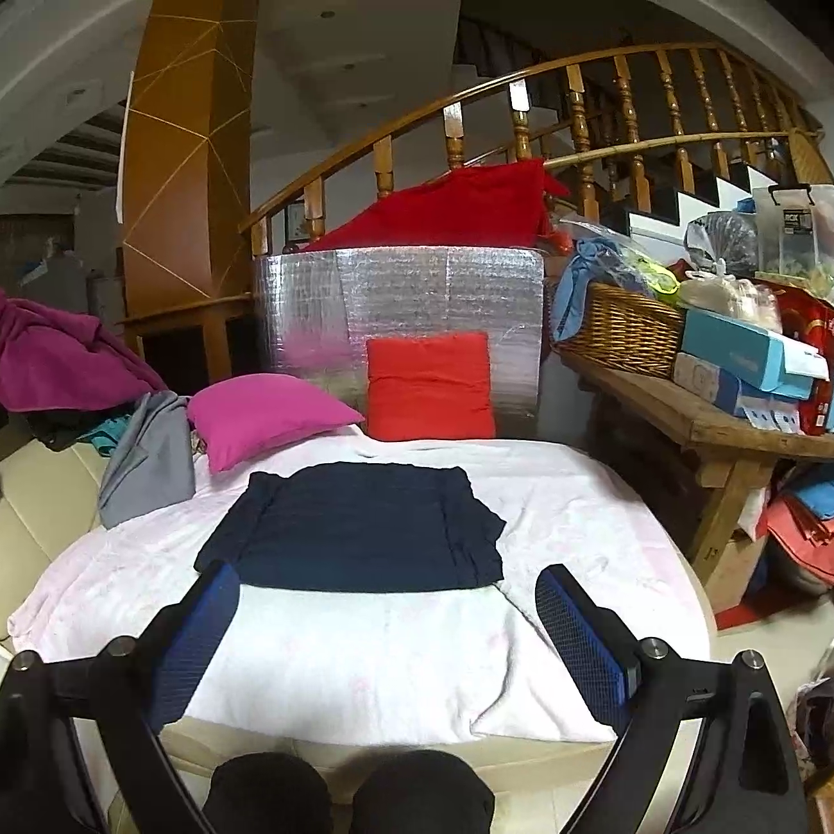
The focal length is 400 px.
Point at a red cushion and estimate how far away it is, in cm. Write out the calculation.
Location: (428, 383)
Opposite edges: (368, 388), (490, 385)
Size in the image = √((490 − 368)² + (388 − 385)²) = 122 px
Actual size ≈ 39.1 cm
Distance = focal length × actual size ÷ size in the image = 400 × 39.1 ÷ 122 = 128.2 cm
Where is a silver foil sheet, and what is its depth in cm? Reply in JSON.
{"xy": [321, 305], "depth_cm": 127.9}
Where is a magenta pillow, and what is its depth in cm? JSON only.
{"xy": [247, 415], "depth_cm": 89.3}
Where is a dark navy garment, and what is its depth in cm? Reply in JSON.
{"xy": [357, 528], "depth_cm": 63.6}
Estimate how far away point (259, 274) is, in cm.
123.7
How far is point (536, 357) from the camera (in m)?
1.26
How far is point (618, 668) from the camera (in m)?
0.06
